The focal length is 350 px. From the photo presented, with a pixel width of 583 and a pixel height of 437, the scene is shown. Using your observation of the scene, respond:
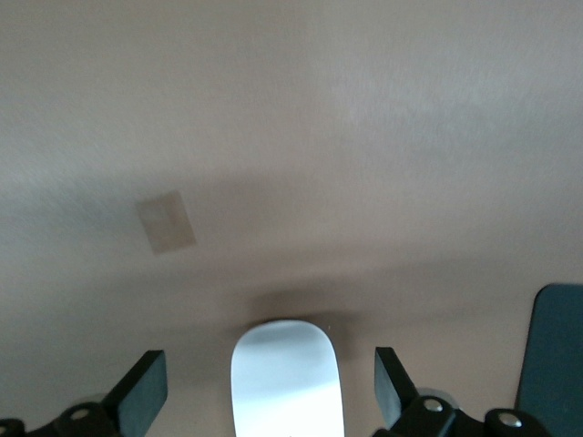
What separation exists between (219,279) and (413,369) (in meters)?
0.12

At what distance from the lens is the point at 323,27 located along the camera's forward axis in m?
0.17

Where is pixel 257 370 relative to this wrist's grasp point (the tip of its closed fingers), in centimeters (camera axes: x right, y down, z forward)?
(-0.9, 1.4, 1.8)

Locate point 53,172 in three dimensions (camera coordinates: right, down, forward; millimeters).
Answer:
(-120, -25, 175)

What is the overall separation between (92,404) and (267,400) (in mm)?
95

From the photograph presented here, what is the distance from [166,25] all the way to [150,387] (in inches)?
6.31

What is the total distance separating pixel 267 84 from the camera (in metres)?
0.17

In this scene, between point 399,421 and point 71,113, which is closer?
point 399,421

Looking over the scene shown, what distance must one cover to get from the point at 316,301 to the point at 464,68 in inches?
5.63

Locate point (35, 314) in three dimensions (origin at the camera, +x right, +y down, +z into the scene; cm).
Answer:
(-13.9, 4.9, 18.7)

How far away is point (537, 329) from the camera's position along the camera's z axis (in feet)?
0.68

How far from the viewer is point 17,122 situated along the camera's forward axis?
0.17 metres

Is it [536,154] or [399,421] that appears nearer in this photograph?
[399,421]

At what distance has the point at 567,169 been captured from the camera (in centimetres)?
18.9

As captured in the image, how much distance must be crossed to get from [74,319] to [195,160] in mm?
109

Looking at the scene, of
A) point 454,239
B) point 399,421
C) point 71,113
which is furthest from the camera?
point 454,239

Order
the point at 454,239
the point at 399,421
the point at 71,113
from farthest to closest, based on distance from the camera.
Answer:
the point at 454,239, the point at 71,113, the point at 399,421

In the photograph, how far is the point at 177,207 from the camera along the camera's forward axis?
0.18 meters

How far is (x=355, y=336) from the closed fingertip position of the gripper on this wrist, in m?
0.06

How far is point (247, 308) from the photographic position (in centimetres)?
19.4

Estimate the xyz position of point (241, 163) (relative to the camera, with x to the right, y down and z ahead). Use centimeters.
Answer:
(-2.7, -3.0, 17.9)

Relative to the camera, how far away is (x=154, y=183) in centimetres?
17.9

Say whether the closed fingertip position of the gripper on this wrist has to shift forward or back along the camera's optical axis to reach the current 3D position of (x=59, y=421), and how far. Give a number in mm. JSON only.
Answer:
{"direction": "back", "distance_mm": 63}

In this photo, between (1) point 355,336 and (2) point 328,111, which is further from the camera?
(1) point 355,336

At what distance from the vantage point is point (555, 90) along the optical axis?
0.593 ft

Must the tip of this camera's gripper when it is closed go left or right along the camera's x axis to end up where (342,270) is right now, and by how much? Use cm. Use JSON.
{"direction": "right", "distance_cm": 3.6}

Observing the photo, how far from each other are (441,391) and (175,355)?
150mm
